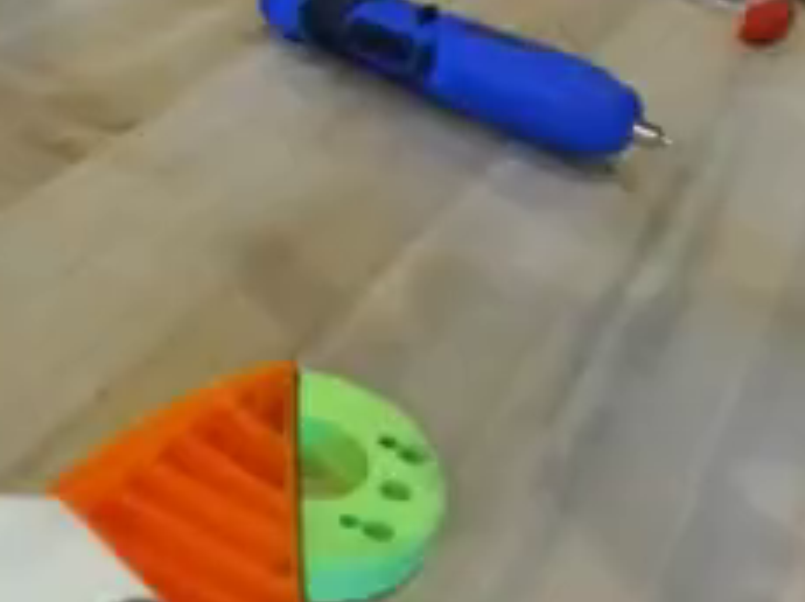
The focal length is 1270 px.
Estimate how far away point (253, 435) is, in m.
0.169
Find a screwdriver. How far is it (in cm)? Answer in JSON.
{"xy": [460, 61], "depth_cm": 62.3}
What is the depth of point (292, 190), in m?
0.557
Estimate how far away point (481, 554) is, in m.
0.402
